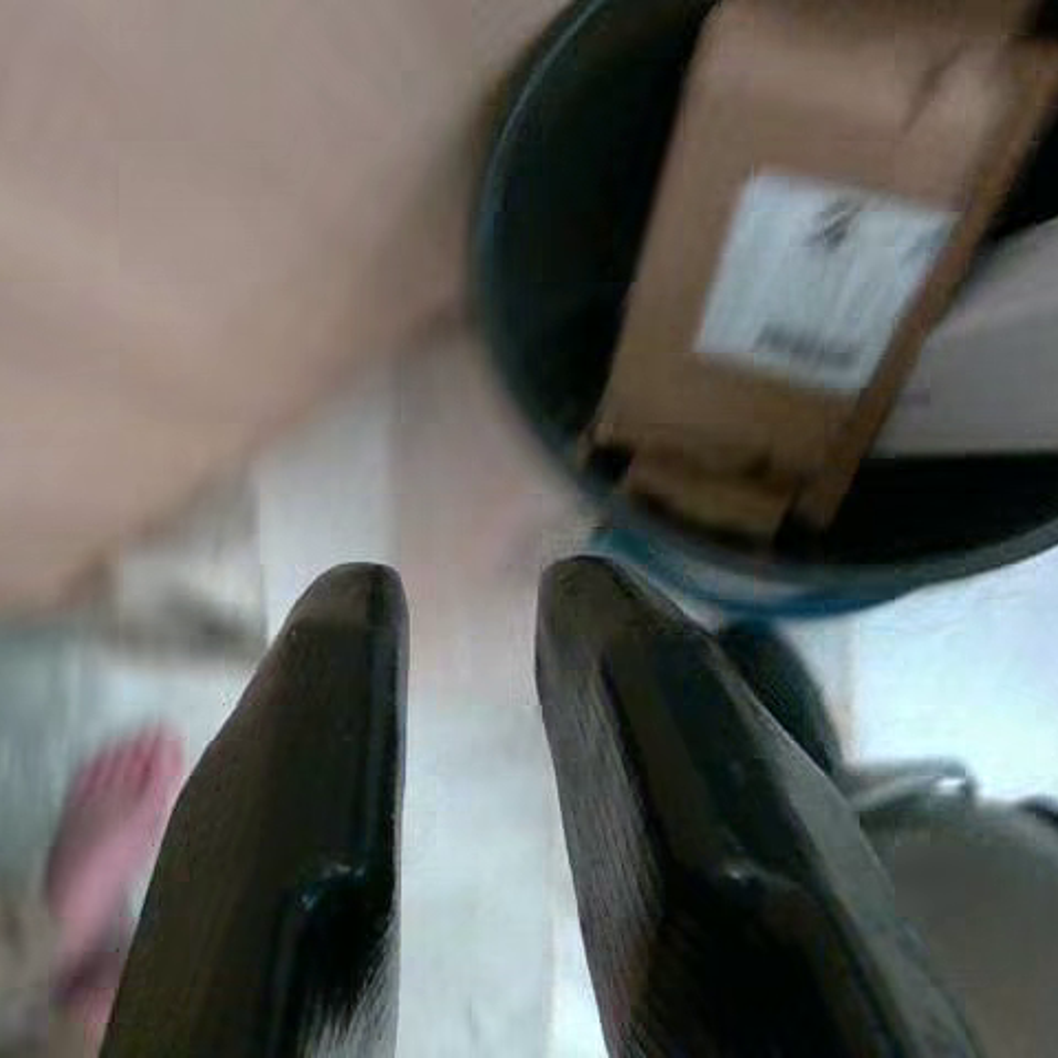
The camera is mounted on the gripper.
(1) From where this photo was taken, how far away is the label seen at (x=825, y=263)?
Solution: roughly 39.3cm
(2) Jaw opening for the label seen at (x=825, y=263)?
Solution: roughly 8.4cm
